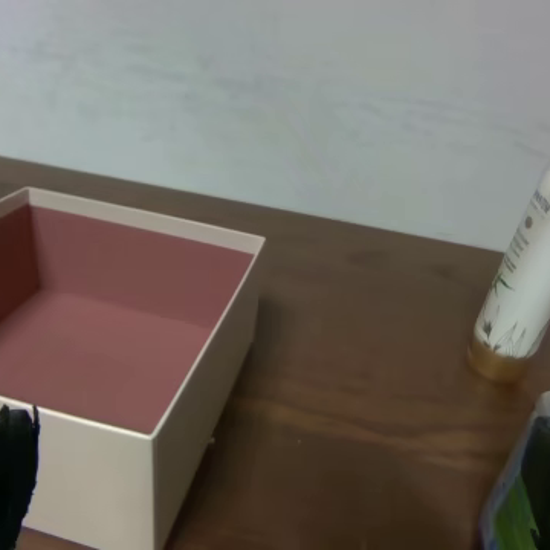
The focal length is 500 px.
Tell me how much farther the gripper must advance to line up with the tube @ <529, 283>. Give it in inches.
~9.1 inches

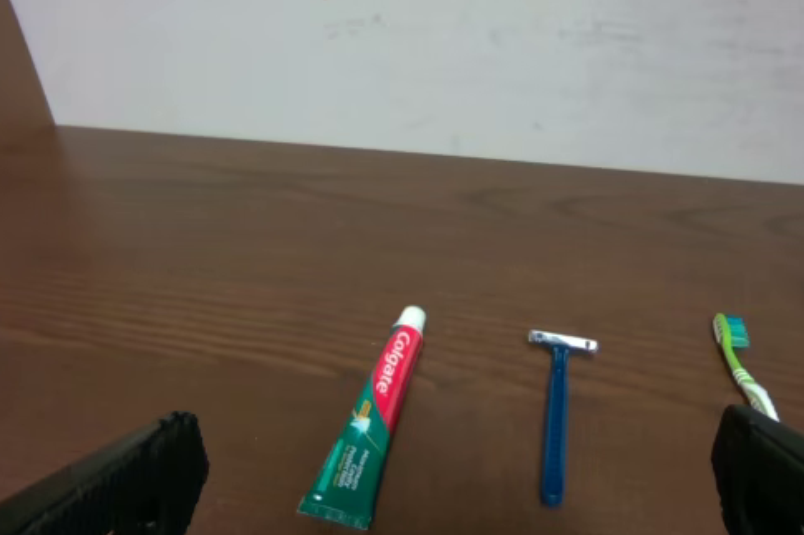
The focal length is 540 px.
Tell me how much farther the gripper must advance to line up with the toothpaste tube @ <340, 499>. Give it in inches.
~4.1 inches

